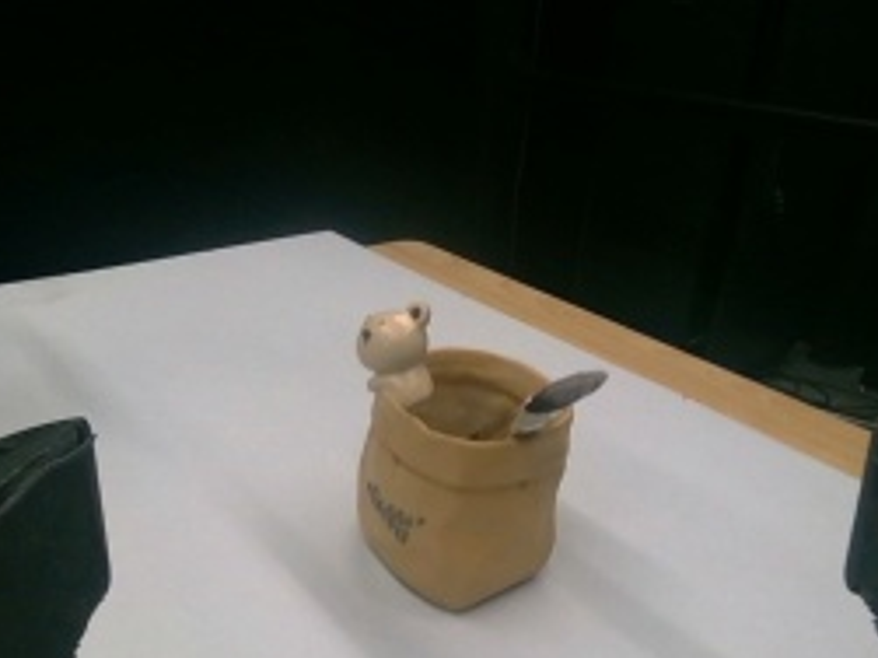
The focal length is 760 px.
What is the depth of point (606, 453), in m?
0.40
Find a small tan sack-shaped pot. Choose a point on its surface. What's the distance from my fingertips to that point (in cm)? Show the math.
Where the fingertips would meet: at (464, 436), depth ≈ 11.2 cm
Small tan sack-shaped pot: at (463, 488), depth ≈ 26.4 cm
Forward = object depth - fingertip depth = 26.4 - 11.2 = 15.2 cm
Right of the fingertips ≈ 1.2 cm
Down from the fingertips ≈ 2.7 cm
Total distance = √(forward² + right² + down²) = √(15.2² + 1.2² + 2.7²) = 15.5 cm
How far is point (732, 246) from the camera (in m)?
1.50
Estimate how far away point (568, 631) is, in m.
0.29
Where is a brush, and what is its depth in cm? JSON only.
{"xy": [550, 400], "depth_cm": 23.3}
